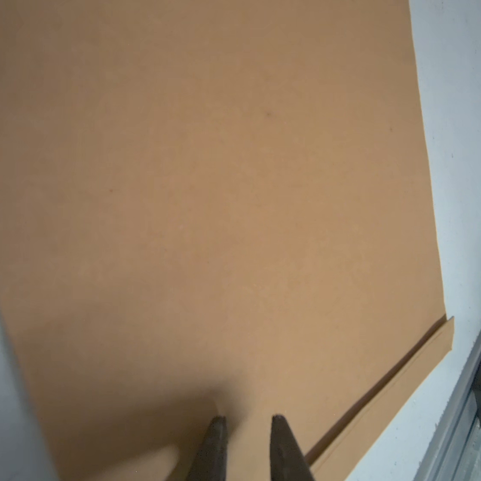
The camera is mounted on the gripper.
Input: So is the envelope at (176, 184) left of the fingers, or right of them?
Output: left
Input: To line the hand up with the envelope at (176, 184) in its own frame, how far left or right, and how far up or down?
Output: left 16 millimetres and up 66 millimetres
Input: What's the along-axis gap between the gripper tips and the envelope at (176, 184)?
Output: 26 millimetres
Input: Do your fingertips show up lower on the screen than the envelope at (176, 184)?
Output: yes
